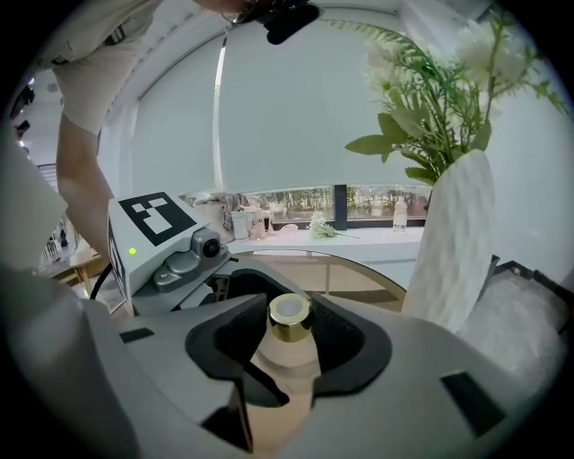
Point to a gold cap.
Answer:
(290, 316)
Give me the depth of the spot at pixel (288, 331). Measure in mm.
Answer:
84 mm
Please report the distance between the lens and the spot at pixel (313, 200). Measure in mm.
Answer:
995 mm
